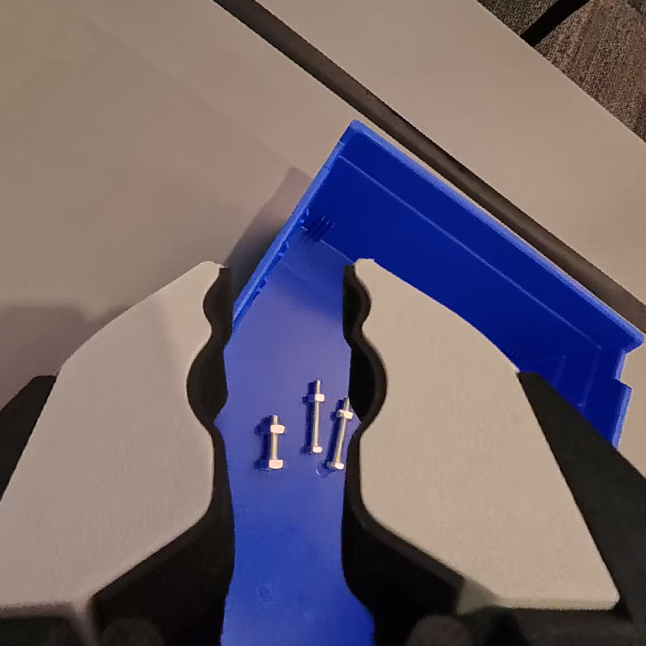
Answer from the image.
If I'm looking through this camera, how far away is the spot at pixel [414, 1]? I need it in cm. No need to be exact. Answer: Close to 50 centimetres.
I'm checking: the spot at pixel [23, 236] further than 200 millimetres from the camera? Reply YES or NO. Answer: YES
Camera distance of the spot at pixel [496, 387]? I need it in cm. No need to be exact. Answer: Somewhere near 9 centimetres.
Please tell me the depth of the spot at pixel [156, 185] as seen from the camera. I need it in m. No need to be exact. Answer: Estimated at 0.37 metres.
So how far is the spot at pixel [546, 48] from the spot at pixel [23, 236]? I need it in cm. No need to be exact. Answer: Best guess: 167 centimetres.
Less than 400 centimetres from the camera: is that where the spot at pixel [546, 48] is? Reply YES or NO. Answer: YES
